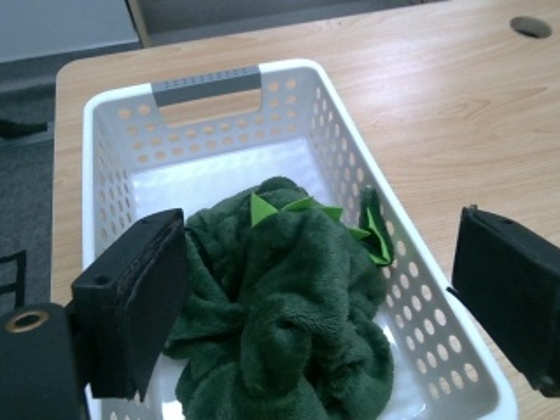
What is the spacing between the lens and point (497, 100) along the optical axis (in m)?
0.382

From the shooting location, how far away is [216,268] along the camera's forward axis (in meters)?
0.243

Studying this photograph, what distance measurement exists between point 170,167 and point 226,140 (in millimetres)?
53

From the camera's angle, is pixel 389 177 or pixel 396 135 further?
pixel 396 135

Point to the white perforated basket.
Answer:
[198, 105]

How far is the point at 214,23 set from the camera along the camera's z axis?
144.5 cm

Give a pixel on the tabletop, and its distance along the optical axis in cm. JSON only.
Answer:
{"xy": [524, 132], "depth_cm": 35.8}

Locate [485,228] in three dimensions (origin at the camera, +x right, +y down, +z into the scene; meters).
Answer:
(0.047, 0.004, 0.086)

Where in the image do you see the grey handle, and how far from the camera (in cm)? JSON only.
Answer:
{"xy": [207, 84], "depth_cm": 27.8}

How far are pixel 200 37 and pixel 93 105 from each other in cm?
127.9

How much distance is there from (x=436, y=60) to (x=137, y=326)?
1.458 feet

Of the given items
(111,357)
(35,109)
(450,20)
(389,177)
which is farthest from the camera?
(35,109)

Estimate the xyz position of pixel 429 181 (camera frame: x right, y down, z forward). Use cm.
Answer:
(12.7, -2.5, 32.2)

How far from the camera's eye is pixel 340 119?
26.1 cm

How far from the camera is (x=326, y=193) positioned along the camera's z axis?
0.307 m

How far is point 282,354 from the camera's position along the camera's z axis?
151 millimetres

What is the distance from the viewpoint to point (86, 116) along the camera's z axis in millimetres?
254

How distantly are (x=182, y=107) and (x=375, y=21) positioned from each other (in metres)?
0.265

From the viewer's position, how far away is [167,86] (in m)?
0.274

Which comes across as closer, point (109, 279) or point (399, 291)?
point (109, 279)
